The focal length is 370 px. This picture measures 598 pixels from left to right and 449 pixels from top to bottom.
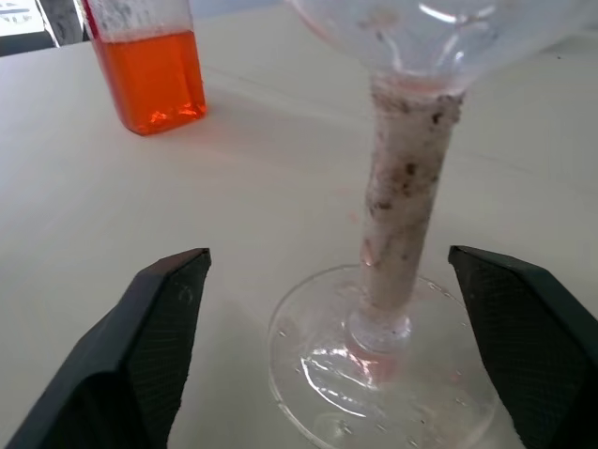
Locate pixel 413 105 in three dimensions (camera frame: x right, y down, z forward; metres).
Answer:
(0.018, -0.019, 0.058)

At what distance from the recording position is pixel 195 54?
0.241 metres

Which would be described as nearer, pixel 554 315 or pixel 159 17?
pixel 554 315

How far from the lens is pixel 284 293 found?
0.409ft

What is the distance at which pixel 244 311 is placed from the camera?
0.389ft

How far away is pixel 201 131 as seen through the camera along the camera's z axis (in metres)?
0.243

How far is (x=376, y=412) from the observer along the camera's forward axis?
94mm

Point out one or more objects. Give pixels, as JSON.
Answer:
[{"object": "glass", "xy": [408, 234]}]

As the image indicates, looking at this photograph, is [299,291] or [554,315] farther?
[299,291]

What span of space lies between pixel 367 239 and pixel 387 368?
4.7 cm

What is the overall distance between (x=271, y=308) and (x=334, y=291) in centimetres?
2.2

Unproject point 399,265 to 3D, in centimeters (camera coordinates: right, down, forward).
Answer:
(2.2, 0.9, 7.9)

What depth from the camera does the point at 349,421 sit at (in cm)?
9.3

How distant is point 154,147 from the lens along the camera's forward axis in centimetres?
22.9

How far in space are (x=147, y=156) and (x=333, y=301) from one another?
0.156 m

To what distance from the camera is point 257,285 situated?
12.7 centimetres
